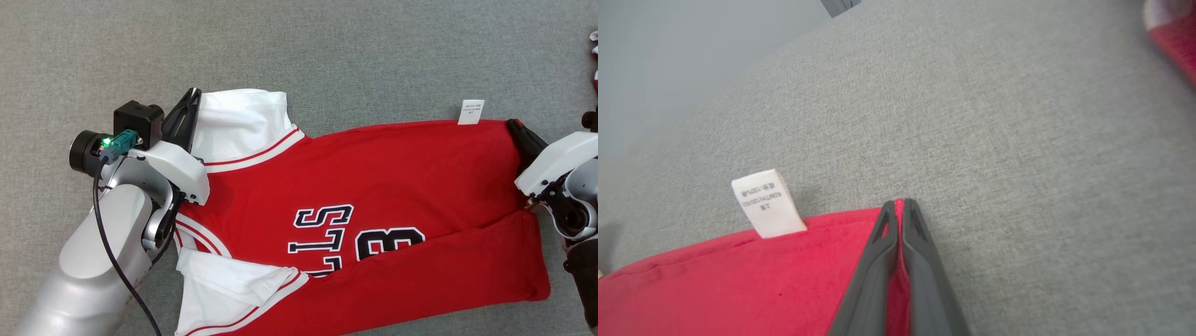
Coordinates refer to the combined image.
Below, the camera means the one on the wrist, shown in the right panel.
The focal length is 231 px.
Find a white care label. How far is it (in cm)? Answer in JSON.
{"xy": [767, 205], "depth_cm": 10.4}
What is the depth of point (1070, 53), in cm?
10.2
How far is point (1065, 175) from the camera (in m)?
0.084
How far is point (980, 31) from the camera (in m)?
0.128
